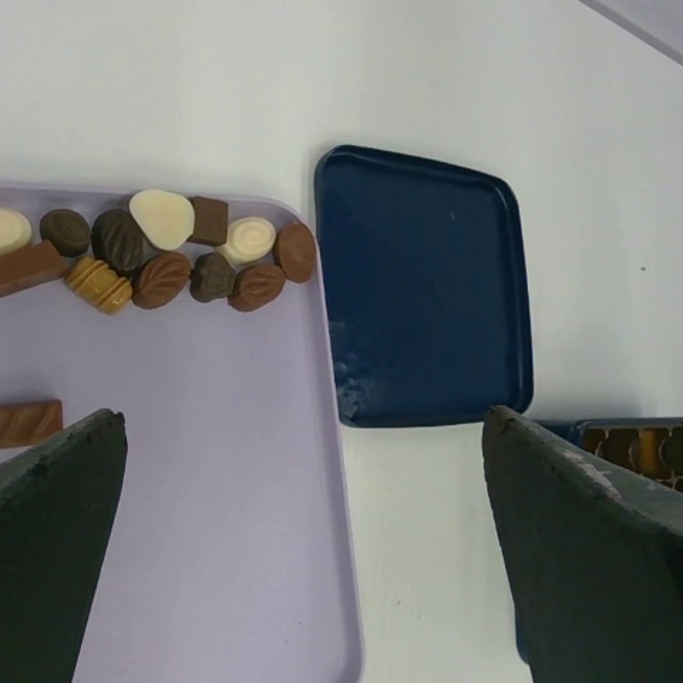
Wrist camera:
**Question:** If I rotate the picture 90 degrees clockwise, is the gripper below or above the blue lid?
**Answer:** above

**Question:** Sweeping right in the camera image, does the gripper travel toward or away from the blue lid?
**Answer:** toward

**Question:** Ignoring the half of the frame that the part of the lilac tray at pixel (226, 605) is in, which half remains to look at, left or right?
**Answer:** right

